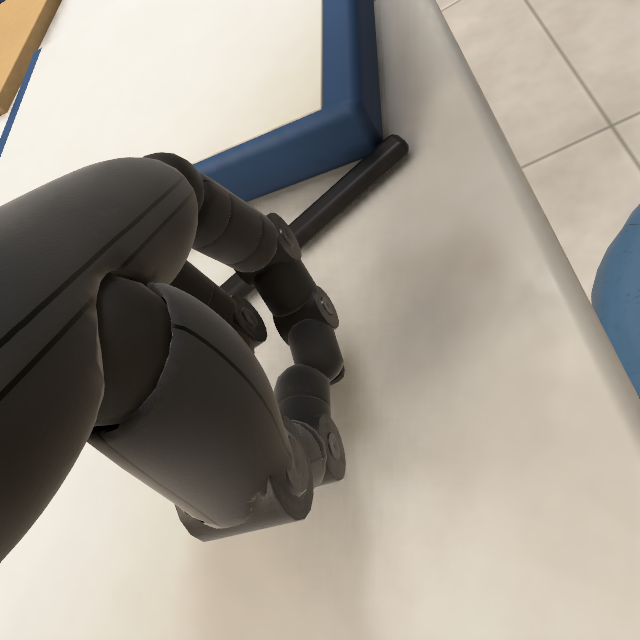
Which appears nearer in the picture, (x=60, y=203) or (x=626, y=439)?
(x=60, y=203)

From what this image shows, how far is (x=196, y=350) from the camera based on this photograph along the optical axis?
89 mm

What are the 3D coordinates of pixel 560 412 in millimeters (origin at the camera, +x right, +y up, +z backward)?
(68, -26, -156)

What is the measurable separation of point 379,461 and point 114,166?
0.116m

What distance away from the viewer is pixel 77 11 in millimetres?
492

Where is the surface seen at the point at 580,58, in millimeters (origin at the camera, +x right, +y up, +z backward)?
(561, 563, -1195)

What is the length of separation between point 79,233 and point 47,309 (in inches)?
0.74

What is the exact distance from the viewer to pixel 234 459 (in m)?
0.098

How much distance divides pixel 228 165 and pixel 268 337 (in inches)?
3.06

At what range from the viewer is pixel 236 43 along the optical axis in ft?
0.886

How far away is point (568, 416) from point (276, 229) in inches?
3.91

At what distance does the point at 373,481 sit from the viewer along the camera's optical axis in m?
0.174

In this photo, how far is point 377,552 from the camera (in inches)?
6.44

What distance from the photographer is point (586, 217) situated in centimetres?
103.1

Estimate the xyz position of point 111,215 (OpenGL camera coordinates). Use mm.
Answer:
(-35, 18, -94)

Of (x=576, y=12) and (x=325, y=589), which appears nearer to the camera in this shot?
(x=325, y=589)

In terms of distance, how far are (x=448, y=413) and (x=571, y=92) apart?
4.005 feet

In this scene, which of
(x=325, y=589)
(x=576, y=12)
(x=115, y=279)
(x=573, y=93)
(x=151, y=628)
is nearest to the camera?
(x=115, y=279)

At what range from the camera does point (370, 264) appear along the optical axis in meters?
0.212

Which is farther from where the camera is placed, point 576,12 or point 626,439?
point 576,12

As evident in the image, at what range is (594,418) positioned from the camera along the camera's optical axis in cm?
15.1

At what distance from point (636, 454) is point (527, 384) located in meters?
0.033

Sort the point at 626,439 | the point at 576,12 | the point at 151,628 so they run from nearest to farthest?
1. the point at 626,439
2. the point at 151,628
3. the point at 576,12
